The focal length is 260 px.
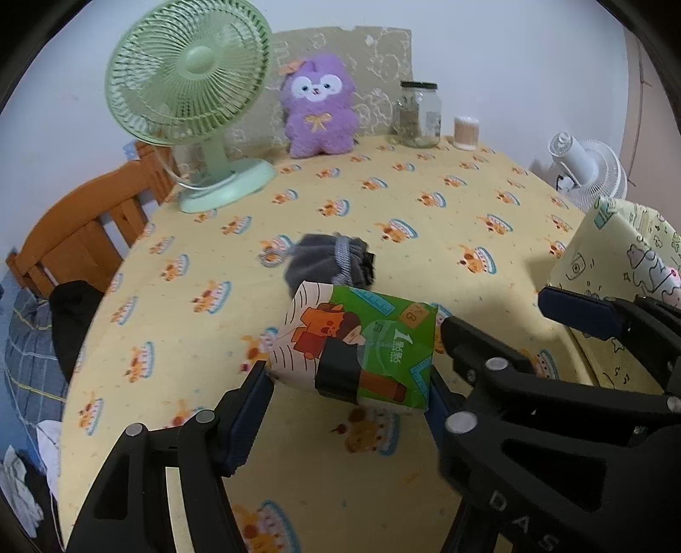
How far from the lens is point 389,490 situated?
104mm

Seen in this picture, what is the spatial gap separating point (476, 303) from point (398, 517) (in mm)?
152

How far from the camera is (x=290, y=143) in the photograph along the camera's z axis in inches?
16.53

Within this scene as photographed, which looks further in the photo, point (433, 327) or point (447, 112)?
point (447, 112)

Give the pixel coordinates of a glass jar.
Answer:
(419, 115)

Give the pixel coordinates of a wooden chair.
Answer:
(85,229)

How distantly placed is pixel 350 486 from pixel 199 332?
0.153m

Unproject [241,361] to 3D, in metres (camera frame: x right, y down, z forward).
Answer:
(-0.068, 0.043, 0.162)

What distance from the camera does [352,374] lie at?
102 mm

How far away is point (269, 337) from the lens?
17.4 cm

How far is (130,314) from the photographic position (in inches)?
7.90

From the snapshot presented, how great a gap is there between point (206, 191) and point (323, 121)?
0.231m

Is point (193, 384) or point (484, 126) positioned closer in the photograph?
point (193, 384)

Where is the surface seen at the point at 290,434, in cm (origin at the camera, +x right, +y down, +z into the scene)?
(-2.9, 7.6, 12.9)

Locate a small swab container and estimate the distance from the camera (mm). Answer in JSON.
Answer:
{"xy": [466, 132], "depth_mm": 417}

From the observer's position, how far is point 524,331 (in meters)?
0.156

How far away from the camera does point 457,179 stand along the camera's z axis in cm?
32.7

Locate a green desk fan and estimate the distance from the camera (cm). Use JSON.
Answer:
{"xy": [191, 98], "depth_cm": 18.9}

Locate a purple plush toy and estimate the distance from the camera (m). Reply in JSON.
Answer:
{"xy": [317, 112], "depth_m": 0.372}

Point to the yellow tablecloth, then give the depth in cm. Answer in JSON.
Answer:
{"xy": [425, 238], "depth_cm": 23.4}

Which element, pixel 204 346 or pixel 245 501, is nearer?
pixel 245 501

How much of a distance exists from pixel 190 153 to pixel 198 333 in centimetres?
49.2

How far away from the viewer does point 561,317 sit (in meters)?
0.107
